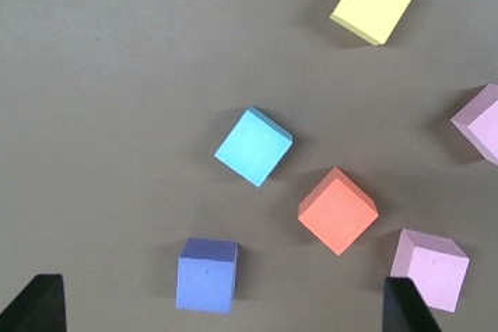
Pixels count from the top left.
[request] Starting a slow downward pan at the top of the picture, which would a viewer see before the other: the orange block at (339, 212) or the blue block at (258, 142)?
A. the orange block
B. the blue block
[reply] B.
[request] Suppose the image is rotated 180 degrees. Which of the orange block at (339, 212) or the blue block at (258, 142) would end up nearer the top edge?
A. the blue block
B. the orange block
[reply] B.
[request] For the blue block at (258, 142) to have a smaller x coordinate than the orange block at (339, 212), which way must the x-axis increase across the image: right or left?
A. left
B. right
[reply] B.
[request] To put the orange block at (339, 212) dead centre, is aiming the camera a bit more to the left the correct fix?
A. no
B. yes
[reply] A.
